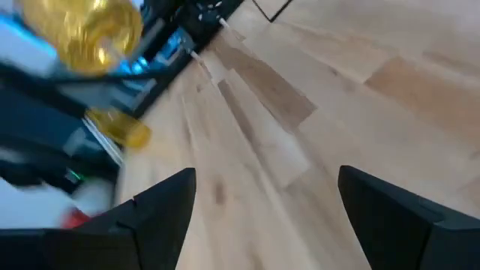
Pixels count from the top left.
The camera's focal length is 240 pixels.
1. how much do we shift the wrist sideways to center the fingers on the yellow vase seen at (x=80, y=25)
117 mm left, approximately.
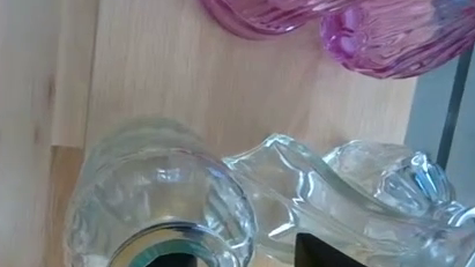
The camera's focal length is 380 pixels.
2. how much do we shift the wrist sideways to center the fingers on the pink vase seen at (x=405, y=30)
71 mm right, approximately.
